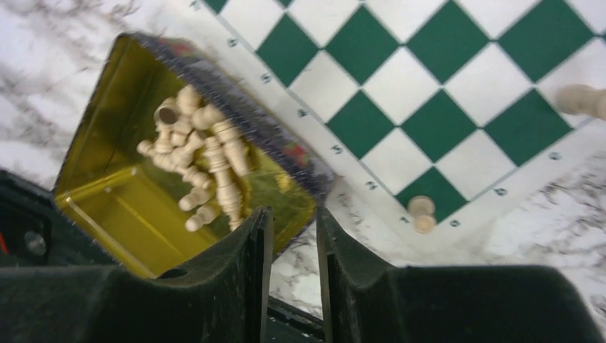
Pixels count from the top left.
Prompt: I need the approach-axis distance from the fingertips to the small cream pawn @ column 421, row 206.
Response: roughly 4.0 centimeters

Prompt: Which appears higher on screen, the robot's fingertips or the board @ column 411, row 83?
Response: the board @ column 411, row 83

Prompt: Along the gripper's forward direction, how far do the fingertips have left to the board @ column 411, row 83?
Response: roughly 9.4 centimeters

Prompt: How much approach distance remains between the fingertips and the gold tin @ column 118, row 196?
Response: roughly 9.5 centimeters

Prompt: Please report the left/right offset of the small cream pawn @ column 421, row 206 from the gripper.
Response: right: 8.7 centimeters

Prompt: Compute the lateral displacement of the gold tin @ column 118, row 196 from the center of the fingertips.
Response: left: 17.6 centimeters

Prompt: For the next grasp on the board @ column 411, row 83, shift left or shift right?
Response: right

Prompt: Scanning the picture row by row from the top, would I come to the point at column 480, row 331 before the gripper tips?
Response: no

